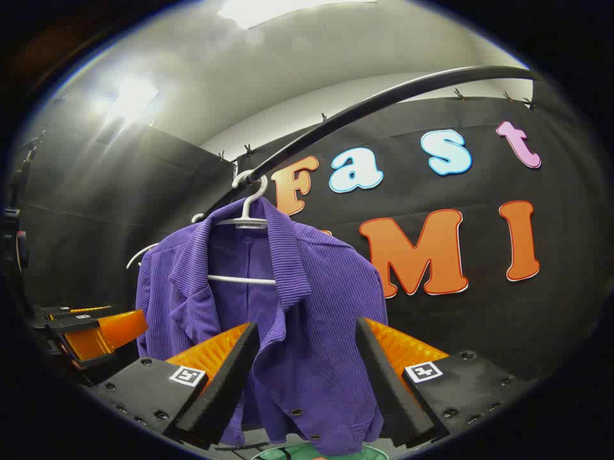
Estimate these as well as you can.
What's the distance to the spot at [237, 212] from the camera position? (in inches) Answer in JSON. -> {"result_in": 12.7}
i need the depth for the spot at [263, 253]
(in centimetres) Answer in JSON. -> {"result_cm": 31.5}
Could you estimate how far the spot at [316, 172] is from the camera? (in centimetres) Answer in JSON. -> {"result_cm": 97.2}
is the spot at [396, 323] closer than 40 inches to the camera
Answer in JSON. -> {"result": true}
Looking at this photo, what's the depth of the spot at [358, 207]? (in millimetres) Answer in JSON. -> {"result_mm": 812}
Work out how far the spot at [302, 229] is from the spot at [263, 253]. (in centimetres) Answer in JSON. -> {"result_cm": 7.7}
